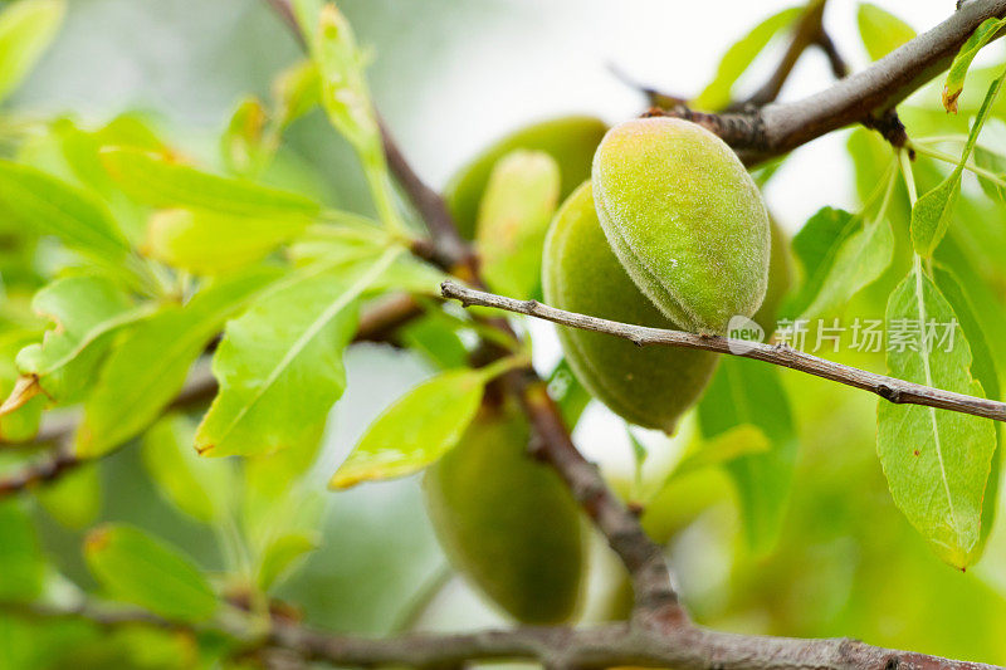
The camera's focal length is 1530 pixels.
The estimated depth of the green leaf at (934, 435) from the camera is 21.4 cm.
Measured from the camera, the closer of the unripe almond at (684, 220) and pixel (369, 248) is the unripe almond at (684, 220).
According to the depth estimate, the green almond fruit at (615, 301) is 23.4 cm from the camera.
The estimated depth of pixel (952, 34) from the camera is 21.2 cm.
